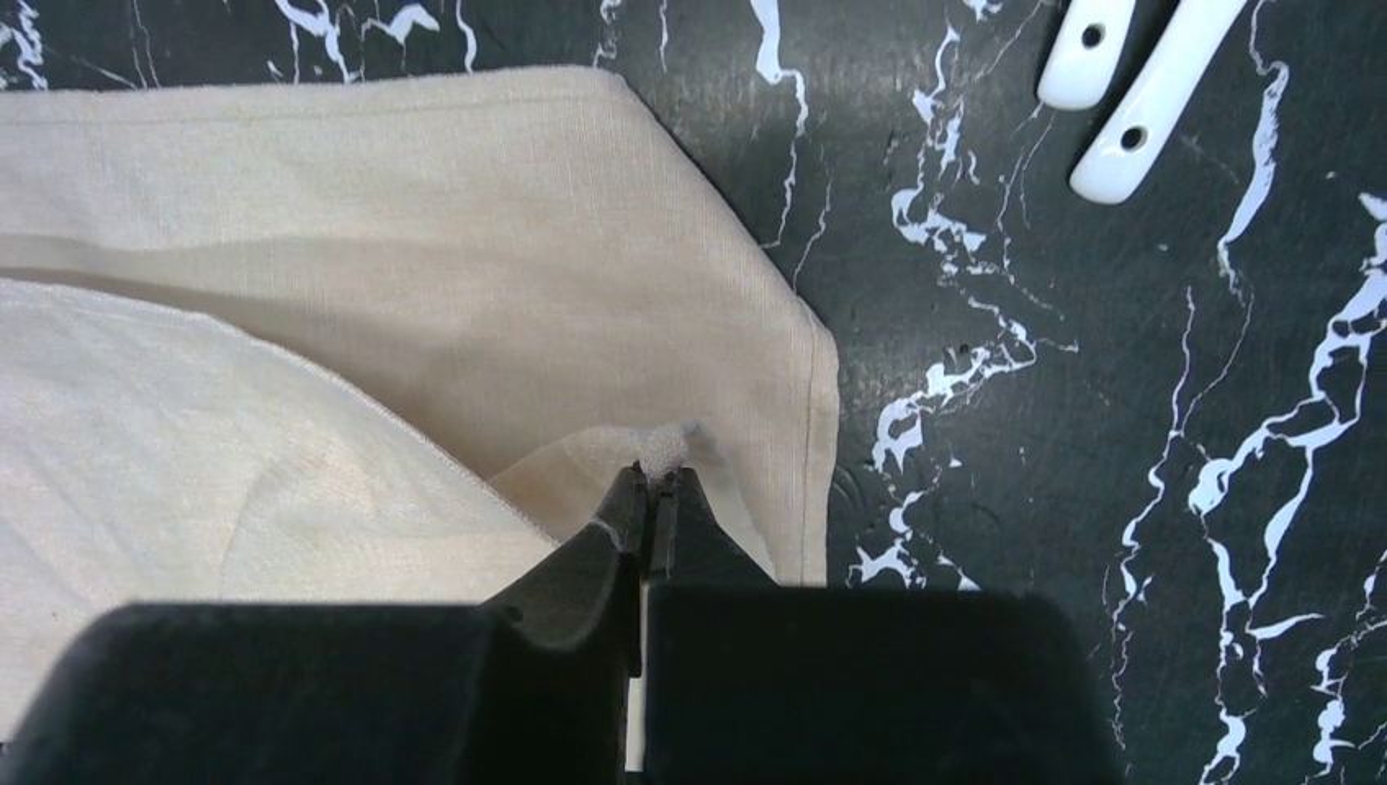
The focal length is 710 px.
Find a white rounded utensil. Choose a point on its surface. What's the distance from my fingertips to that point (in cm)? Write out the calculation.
Where the fingertips would meet: pixel (657, 483), depth ≈ 14.9 cm
White rounded utensil: pixel (1114, 164), depth ≈ 20.2 cm
Forward = object depth − fingertip depth = 20.2 − 14.9 = 5.3 cm
Right of the fingertips ≈ 12.8 cm
Down from the fingertips ≈ -8.5 cm
Straight-line distance = √(forward² + right² + down²) = √(5.3² + 12.8² + (-8.5)²) = 16.3 cm
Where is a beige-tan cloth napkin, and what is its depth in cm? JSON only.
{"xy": [465, 233], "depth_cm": 23.2}
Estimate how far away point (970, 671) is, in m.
0.031
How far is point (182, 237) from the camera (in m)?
0.242
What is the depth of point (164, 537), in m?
0.274
